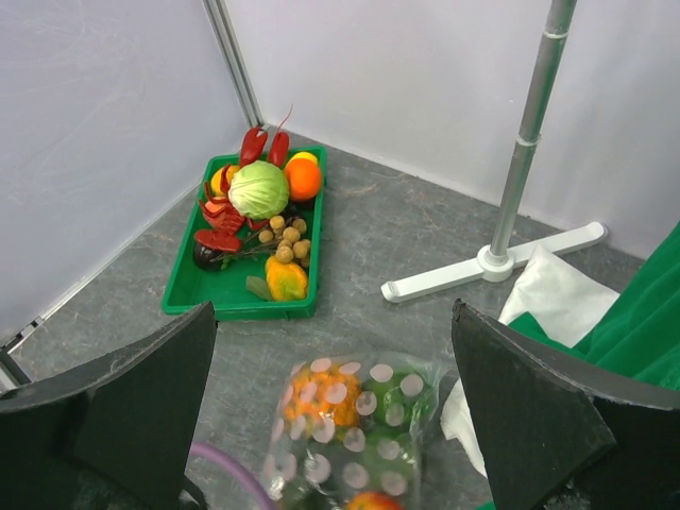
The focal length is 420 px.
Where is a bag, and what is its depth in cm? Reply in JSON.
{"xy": [353, 417], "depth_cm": 45.4}
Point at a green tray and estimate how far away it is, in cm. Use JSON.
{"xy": [192, 286], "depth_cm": 72.1}
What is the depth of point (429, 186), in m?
0.808
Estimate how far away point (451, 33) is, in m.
0.605
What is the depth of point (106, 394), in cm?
7.9
